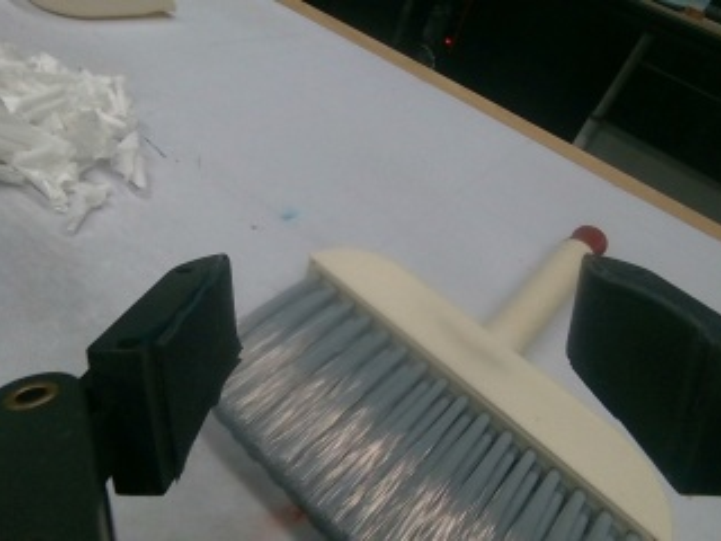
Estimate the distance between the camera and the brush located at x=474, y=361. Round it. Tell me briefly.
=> 20 centimeters or so.
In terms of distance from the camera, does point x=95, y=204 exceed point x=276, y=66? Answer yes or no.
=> no
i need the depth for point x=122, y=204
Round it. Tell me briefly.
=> Maybe 23 centimeters.
